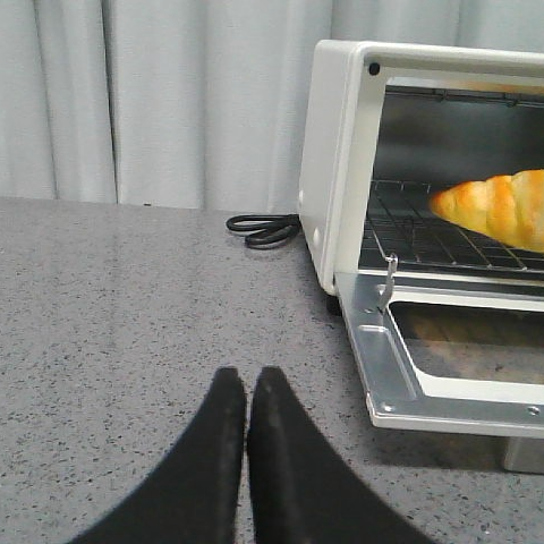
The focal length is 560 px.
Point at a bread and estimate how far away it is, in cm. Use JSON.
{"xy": [534, 210], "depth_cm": 36.9}
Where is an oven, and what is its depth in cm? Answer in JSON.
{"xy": [481, 334], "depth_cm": 42.8}
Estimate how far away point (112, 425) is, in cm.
30.8
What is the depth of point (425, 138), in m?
0.558
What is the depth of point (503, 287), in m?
0.416
